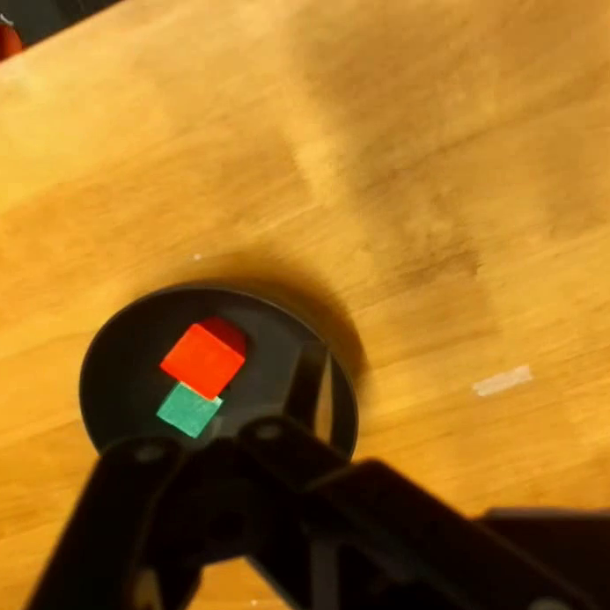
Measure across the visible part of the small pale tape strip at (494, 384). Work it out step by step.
Actual size ≈ 4.3 cm
Edge pixels: (473, 392), (531, 371)
Size in pixels = √((531 − 473)² + (392 − 371)²) = 62 px
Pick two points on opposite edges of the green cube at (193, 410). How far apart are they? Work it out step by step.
Actual size ≈ 3.3 cm
Edge pixels: (168, 396), (209, 420)
Size in pixels = √((209 − 168)² + (420 − 396)²) = 48 px
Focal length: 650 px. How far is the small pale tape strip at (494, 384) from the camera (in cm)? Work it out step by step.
Depth = focal length × actual size ÷ size in pixels = 650 × 4.3 ÷ 62 = 45.1 cm
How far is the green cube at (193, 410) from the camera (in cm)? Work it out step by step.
Depth = focal length × actual size ÷ size in pixels = 650 × 3.3 ÷ 48 = 44.7 cm
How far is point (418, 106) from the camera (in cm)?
38.7
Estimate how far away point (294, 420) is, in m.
0.118
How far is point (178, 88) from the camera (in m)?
0.393
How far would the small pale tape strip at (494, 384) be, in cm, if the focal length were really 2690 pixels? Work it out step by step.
Depth = focal length × actual size ÷ size in pixels = 2690 × 4.3 ÷ 62 = 186.6 cm
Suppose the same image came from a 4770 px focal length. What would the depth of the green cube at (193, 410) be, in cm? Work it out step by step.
Depth = focal length × actual size ÷ size in pixels = 4770 × 3.3 ÷ 48 = 327.9 cm
